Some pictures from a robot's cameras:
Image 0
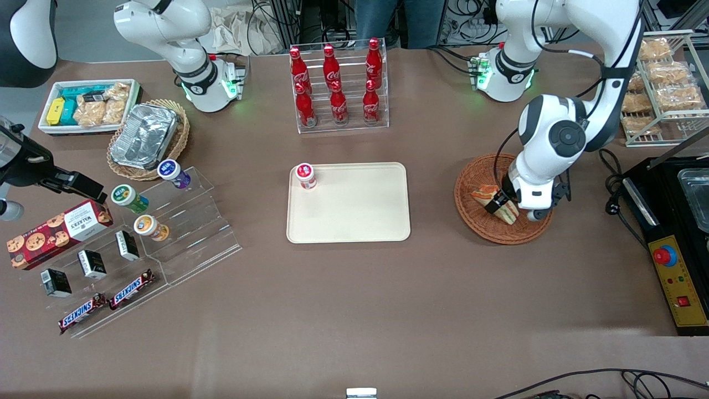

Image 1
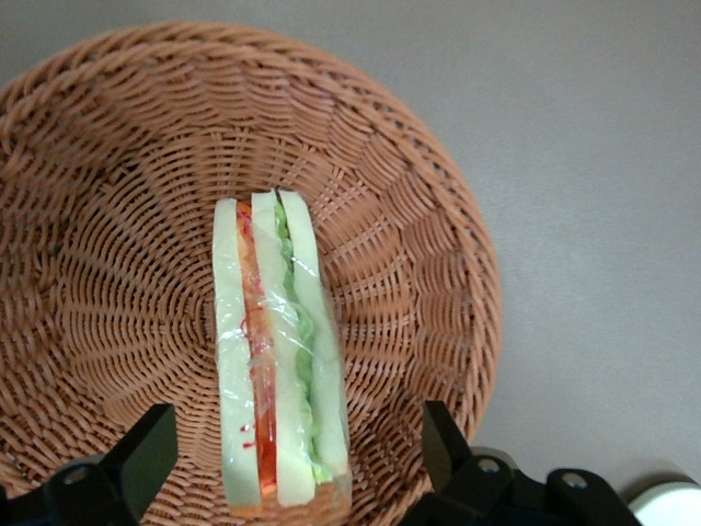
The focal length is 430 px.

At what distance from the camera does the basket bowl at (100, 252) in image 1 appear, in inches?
Around 9.9 inches
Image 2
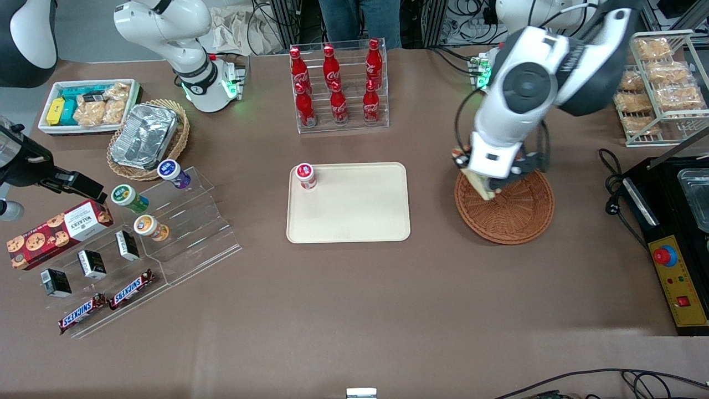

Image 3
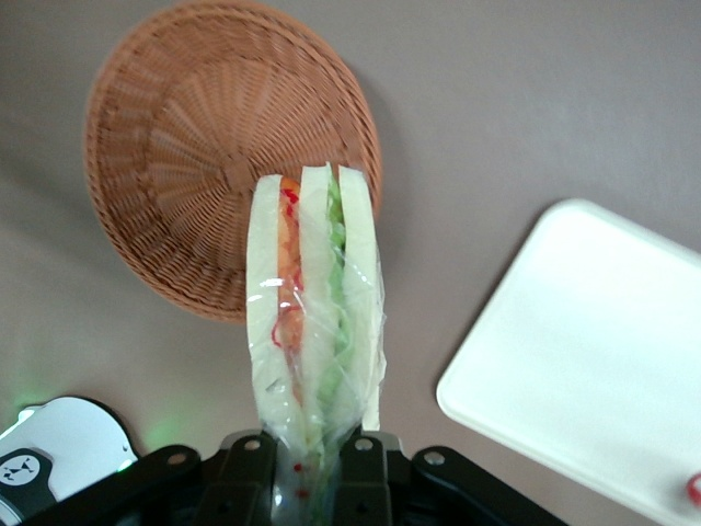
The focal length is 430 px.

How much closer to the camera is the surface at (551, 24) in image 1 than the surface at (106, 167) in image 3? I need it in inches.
7.6 inches
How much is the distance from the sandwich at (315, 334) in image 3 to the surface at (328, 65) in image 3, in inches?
Around 11.6 inches
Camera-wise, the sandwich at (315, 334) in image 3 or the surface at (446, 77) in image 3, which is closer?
The sandwich at (315, 334) in image 3
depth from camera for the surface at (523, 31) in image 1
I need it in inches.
Around 9.3 inches
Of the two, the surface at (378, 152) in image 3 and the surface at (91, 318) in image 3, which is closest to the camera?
The surface at (378, 152) in image 3
